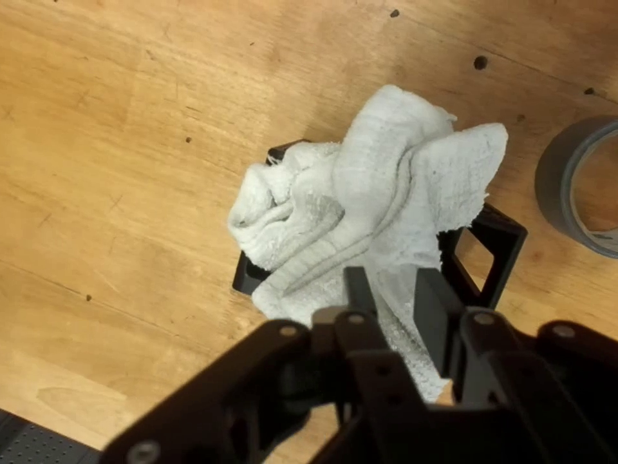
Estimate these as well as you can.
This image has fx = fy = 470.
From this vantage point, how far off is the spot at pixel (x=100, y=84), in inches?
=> It's 14.7 inches away.
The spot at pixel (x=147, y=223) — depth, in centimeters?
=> Its depth is about 39.6 centimeters.
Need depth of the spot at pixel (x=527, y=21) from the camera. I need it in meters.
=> Roughly 0.328 meters from the viewpoint.
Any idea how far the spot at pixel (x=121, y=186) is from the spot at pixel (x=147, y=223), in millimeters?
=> Looks like 36 millimeters.
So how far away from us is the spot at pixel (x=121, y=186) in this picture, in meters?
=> It's 0.391 meters away.
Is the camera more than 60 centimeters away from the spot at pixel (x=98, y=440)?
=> No.
